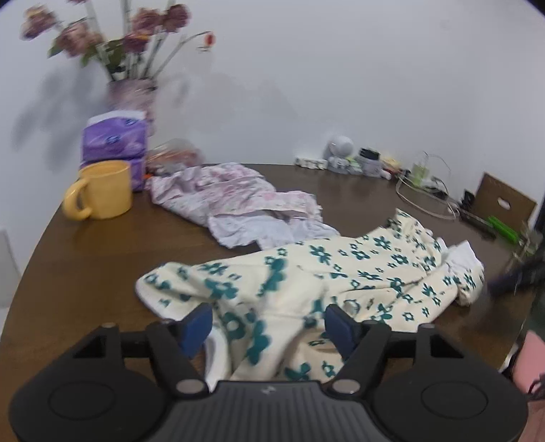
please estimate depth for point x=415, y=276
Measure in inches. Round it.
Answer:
13
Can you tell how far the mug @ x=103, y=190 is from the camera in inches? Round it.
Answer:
14
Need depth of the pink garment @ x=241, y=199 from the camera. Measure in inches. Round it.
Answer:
16
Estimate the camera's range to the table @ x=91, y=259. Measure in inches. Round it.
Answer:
11
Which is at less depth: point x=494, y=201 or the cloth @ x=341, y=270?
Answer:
cloth @ x=341, y=270
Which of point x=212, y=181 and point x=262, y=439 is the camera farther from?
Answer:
point x=212, y=181
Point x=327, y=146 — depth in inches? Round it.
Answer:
37
